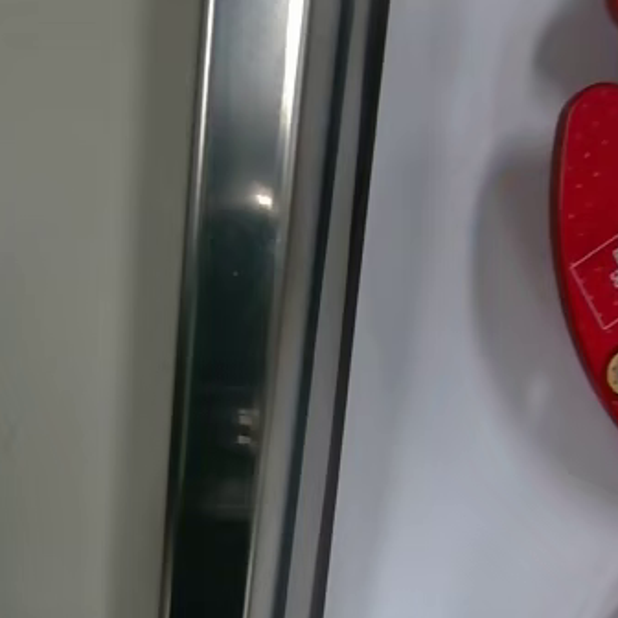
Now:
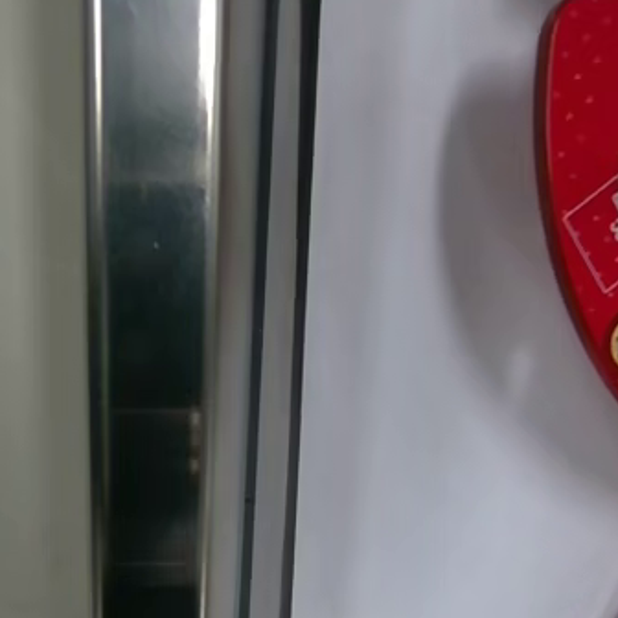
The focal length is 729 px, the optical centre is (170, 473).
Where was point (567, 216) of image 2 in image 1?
[574, 266]
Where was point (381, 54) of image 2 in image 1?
[430, 124]
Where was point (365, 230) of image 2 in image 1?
[408, 267]
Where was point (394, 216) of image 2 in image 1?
[433, 256]
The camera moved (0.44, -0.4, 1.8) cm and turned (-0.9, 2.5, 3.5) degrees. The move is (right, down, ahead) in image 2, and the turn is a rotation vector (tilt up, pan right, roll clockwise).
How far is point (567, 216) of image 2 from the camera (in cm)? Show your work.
Same point in image 1: (574, 266)
Lens distortion: small
Corrected for the turn = (574, 266) rotated by (0.9, -2.5, -3.5) degrees = (522, 235)
Shift in x = 522 - 567 = -45 px
Pixels from centre = 522 - 170 = 352 px
Depth = (focal length · move right - pixels from centre · move ahead) / shift = (729 · 0.44 - 352 · 1.8) / (-45) = (320.76 - 633.6) / (-45) = -312.84 / (-45) = 7.0 cm
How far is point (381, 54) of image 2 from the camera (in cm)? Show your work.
Same point in image 1: (430, 124)
Lens distortion: too large to triangulate
Estimated depth ≈ 8.0 cm
